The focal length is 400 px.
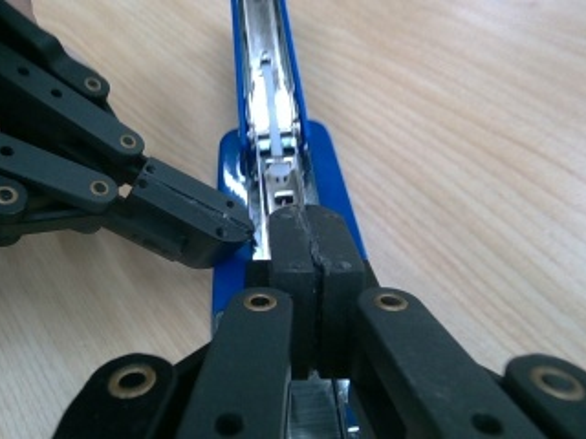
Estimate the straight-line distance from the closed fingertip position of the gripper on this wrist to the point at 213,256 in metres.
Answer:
0.031

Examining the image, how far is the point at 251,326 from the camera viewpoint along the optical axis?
63 millimetres

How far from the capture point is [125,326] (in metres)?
0.140

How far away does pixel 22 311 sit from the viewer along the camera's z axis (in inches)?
5.65

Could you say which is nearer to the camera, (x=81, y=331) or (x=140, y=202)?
(x=140, y=202)

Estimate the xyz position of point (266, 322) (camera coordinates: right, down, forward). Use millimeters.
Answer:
(-4, 17, 65)

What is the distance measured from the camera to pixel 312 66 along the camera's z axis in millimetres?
213

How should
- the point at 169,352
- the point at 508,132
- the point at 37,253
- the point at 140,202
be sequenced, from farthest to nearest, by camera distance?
the point at 508,132
the point at 37,253
the point at 169,352
the point at 140,202

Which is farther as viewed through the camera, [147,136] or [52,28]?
[52,28]

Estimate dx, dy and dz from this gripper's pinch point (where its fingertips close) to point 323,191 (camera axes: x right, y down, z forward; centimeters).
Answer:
(0.9, -1.7, 4.3)

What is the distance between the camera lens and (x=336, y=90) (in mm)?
203

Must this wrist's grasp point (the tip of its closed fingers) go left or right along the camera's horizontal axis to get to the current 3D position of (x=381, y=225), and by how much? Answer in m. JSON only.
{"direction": "right", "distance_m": 0.033}

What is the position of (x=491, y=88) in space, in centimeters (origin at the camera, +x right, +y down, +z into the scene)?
(9.8, -6.5, 20.1)

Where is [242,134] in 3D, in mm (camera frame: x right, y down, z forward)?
(-19, -32, 147)

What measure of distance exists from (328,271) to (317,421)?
1.32 inches

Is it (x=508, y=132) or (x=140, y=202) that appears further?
(x=508, y=132)

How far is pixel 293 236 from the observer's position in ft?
0.287

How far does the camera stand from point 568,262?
0.152m

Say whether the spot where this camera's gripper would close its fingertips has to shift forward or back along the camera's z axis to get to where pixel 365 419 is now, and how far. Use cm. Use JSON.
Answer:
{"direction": "back", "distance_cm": 4.4}

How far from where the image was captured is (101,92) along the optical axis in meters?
0.120

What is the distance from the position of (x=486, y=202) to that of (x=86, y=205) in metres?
0.148

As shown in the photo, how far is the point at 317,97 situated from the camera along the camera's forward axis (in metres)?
0.201

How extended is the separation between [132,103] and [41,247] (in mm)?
87

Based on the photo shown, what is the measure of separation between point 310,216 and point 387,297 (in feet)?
0.095

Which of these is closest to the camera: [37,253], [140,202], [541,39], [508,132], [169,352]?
[140,202]

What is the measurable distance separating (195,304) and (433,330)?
0.100m

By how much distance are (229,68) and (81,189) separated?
0.136m
